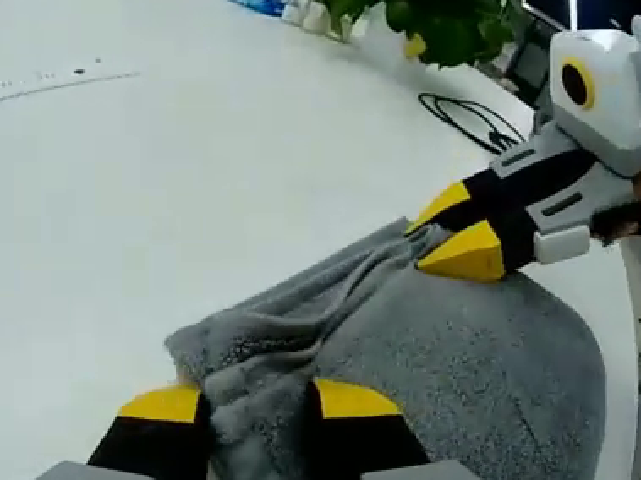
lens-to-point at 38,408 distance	8.8 cm
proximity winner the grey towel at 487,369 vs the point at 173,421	The point at 173,421
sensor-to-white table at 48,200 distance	14.9 cm
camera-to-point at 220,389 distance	10.4 cm
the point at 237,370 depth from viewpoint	11.2 cm
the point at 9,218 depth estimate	13.0 cm
